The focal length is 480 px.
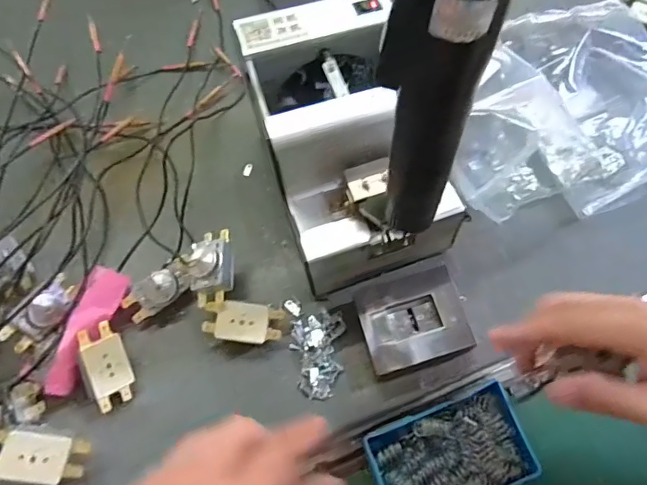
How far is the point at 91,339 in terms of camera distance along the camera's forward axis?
0.38 m

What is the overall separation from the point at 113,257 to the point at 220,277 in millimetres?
120

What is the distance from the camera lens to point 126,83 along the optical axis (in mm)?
519

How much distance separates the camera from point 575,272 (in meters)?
0.43

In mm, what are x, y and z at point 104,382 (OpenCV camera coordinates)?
(-155, 96, 378)

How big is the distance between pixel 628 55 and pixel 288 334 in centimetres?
43.7

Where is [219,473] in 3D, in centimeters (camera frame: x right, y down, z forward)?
(-4.7, 10.5, 24.8)

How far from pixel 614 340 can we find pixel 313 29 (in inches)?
10.94

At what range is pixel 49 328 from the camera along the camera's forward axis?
401 mm

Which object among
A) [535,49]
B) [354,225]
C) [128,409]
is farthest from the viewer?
[535,49]

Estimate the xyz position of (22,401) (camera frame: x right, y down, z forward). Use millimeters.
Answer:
(-208, 107, 375)

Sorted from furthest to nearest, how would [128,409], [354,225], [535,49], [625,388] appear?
[535,49] → [128,409] → [354,225] → [625,388]

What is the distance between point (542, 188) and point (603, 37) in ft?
0.59

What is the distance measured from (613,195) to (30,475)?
48.7 cm

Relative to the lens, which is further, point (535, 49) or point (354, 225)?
point (535, 49)

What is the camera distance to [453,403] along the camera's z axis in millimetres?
389

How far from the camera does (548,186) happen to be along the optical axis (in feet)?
1.41

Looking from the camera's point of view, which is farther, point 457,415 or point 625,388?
point 457,415

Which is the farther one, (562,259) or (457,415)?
(562,259)

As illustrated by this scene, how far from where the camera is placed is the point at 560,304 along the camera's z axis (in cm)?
27.5

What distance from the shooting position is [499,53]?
16.52 inches

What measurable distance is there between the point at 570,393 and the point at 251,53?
0.976 feet

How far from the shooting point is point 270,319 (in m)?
0.40
